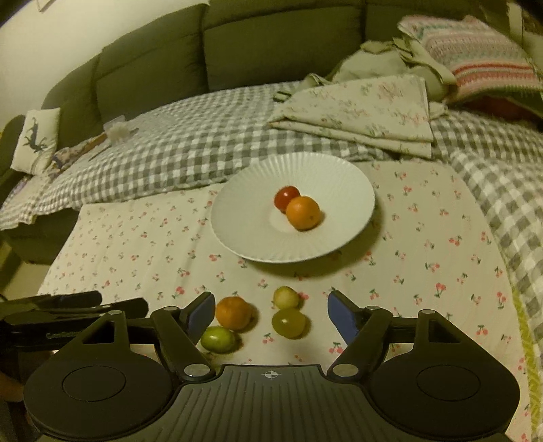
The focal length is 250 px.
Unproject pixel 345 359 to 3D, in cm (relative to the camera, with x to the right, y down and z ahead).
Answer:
(2.0, 3.4, 6.2)

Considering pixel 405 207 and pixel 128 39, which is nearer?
pixel 405 207

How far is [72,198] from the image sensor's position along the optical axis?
516 mm

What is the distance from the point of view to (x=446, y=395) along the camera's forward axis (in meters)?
0.040

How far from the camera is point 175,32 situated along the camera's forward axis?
27.65 inches

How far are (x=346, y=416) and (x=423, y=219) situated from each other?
306 millimetres

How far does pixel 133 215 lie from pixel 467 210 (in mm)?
561

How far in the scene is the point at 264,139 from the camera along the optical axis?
0.431 metres

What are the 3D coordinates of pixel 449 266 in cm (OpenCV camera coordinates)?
(19.8, 3.4, 23.4)

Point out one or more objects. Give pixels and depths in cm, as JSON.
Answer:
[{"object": "grey checked blanket", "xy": [170, 153], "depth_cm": 46.2}, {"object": "white ribbed plate", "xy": [244, 204], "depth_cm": 36.0}, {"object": "orange", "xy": [303, 213], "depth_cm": 30.4}, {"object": "green sofa", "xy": [238, 44], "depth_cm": 69.4}, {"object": "red fruit", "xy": [285, 197], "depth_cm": 33.2}]

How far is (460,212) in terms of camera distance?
0.858 ft

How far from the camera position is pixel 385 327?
7.6cm

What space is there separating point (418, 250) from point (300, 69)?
0.704 m

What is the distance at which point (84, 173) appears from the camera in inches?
20.51

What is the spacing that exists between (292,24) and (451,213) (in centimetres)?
76.9

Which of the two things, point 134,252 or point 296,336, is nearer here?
point 296,336

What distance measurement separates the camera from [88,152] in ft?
2.483
